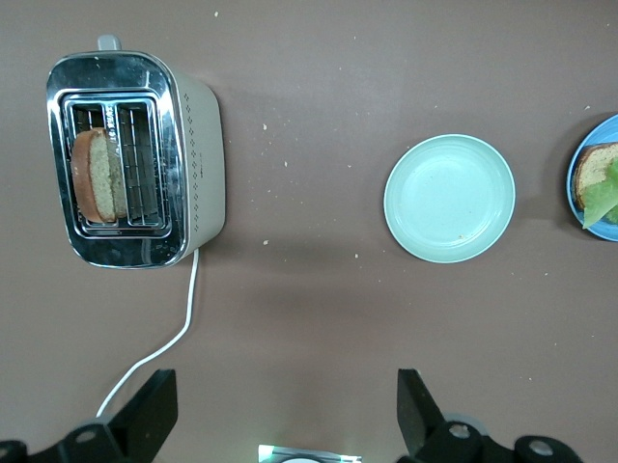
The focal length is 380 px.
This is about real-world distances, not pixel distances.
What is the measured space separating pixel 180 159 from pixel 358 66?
30.9 cm

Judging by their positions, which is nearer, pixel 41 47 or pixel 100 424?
pixel 100 424

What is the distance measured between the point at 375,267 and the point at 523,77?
1.193 feet

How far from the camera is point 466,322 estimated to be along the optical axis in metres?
0.636

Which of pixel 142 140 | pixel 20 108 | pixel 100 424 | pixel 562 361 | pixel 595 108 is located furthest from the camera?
pixel 562 361

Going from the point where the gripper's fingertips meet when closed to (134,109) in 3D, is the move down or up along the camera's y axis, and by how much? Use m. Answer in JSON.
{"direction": "up", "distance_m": 0.206}

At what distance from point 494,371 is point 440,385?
3.79 inches

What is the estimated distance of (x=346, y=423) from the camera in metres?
0.691

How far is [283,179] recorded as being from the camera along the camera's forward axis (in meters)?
0.600

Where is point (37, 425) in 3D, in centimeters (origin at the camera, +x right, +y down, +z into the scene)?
(-54.0, 37.4, 72.9)

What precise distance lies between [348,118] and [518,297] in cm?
40.8

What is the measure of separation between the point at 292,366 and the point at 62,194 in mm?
449

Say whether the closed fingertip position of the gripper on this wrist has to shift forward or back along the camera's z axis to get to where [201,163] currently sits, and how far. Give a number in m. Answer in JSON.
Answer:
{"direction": "forward", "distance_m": 0.317}

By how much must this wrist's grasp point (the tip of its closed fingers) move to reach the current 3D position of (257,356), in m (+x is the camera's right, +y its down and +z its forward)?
(-0.088, 0.155, 0.506)

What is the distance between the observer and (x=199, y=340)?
0.669 metres

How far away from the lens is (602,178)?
1.828 feet

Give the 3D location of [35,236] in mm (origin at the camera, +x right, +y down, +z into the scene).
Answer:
(-482, 2, 644)

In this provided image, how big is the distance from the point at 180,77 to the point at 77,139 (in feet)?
0.437

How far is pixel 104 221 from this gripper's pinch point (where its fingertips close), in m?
0.347

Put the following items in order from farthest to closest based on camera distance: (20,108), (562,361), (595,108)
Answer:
(562,361) > (20,108) > (595,108)

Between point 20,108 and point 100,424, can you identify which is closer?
point 100,424

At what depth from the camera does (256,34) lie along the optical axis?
557 millimetres

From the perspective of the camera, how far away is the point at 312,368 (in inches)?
26.36

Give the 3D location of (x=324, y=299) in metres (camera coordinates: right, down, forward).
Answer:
(0.021, 0.109, 0.640)

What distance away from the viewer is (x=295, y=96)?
0.573 meters

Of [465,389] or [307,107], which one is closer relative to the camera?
[307,107]

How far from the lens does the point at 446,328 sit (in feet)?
2.099
